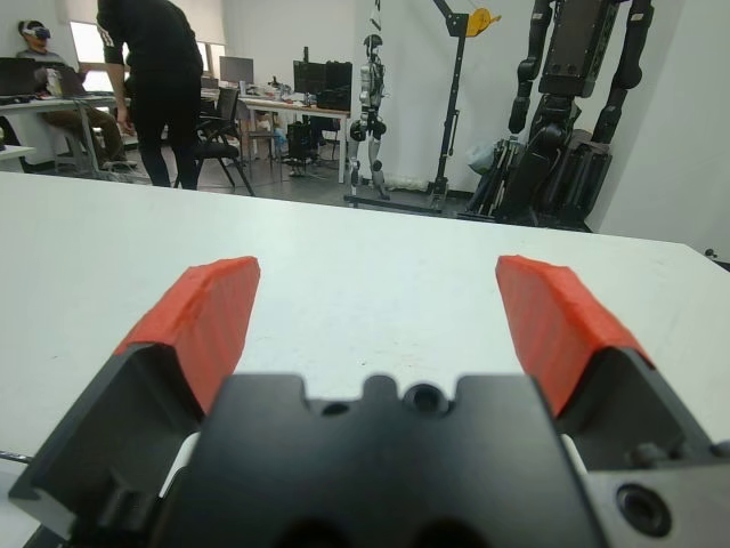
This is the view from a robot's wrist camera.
### Estimate the camera's range to pixel (x=447, y=101). (in feet) Reply in plain English.
Roughly 11.6 ft.

### Tell me how far into the scene pixel (x=469, y=30) sits, measured from the camera. (in feet) Reply in plain English.
Looks like 9.3 ft.

### How distant is pixel (x=469, y=30) from pixel (x=83, y=266), in feet? Reply in plain English.
The distance is about 11.4 ft.

### What's nearer the camera in this picture, pixel (x=339, y=196) or pixel (x=267, y=145)? Reply in plain English.
It looks like pixel (x=339, y=196) is nearer.

### Camera-to-pixel (x=83, y=266) range, in feet? Reply in plain English.
That's 1.2 ft.

### How far is pixel (x=278, y=174) from where the picture was taken, in feet? Reply in plain English.
14.2 ft or so.

